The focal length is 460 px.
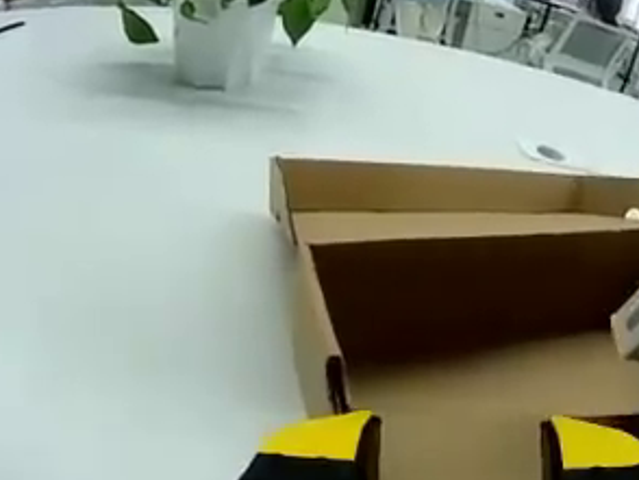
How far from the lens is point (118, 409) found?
222 millimetres

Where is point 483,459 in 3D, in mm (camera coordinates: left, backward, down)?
(-77, -208, 116)

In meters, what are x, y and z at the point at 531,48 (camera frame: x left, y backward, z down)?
(-1.314, -2.540, -1.248)

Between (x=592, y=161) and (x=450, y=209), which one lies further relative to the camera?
(x=592, y=161)

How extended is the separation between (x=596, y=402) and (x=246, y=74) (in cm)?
56.1

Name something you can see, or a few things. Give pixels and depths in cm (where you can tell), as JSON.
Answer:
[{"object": "open cardboard shoe box", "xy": [498, 294], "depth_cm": 24.7}, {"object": "round white worktop", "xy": [27, 229]}]

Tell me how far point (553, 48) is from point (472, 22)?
67.6 cm

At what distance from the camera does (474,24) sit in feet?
8.790

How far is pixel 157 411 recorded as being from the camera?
0.738 ft

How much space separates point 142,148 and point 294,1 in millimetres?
232

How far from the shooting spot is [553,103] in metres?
0.748

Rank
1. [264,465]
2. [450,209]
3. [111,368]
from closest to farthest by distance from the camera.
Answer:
[264,465]
[111,368]
[450,209]

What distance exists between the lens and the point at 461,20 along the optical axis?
2.682 meters

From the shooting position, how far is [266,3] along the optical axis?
520 mm

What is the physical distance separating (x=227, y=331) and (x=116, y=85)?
0.468 m

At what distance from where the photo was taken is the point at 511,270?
237mm

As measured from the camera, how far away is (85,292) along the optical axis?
28.6 cm

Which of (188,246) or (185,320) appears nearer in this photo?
(185,320)
